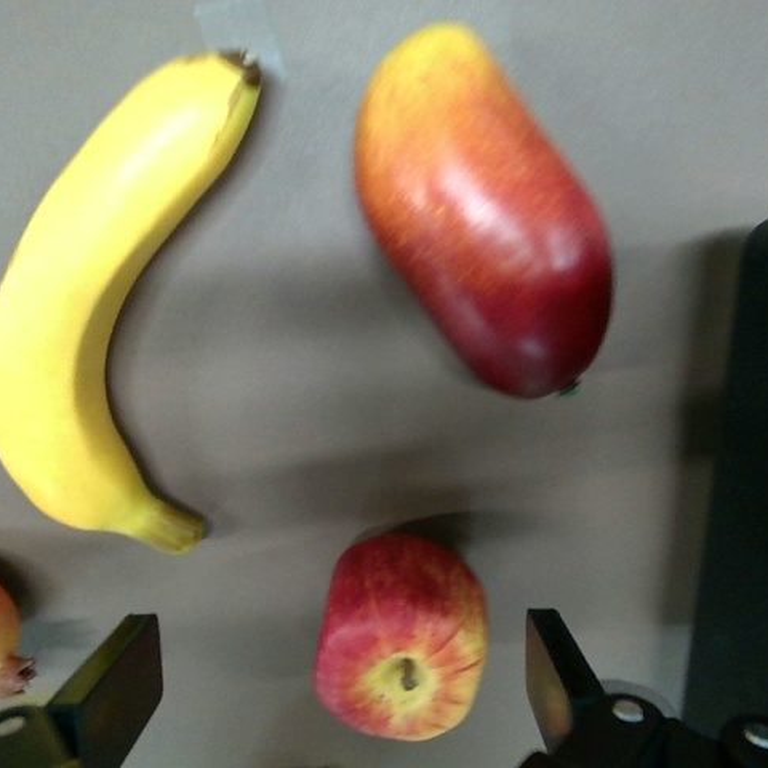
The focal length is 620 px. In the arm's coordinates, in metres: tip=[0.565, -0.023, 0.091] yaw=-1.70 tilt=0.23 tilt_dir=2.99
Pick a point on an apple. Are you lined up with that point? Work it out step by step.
Apple: pixel (404, 632)
Spot straight below the gripper: (361, 463)
Error right in the picture ≈ 0.016 m
Error up in the picture ≈ -0.037 m
Picture right, in the arm's axes = (cos(yaw), sin(yaw)) = (cos(-1.70), sin(-1.70)) = (-0.129, -0.992)
Picture up, in the arm's axes = (-sin(yaw), cos(yaw)) = (0.992, -0.129)
Move = error right × picture right + error up × picture up = 0.016 × (-0.129, -0.992) + (-0.037) × (0.992, -0.129) = (-0.039, -0.011) m
Target = tip + move = (0.565, -0.023) + (-0.039, -0.011) = (0.526, -0.034) m
Length of the move = √((-0.039)² + (-0.011)²) = 0.041 m
Lined up (within 0.02 m)? 0.041 ≥ 0.02, so no
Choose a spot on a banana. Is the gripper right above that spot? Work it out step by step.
Banana: pixel (173, 135)
Spot straight below the gripper: (361, 463)
Error right in the picture ≈ -0.053 m
Error up in the picture ≈ 0.127 m
Picture right, in the arm's axes = (cos(yaw), sin(yaw)) = (cos(-1.70), sin(-1.70)) = (-0.129, -0.992)
Picture up, in the arm's axes = (-sin(yaw), cos(yaw)) = (0.992, -0.129)
Move = error right × picture right + error up × picture up = -0.053 × (-0.129, -0.992) + 0.127 × (0.992, -0.129) = (0.133, 0.036) m
Target = tip + move = (0.565, -0.023) + (0.133, 0.036) = (0.698, 0.013) m
Length of the move = √(0.133² + 0.036²) = 0.138 m
Lined up (within 0.02 m)? 0.138 ≥ 0.02, so no
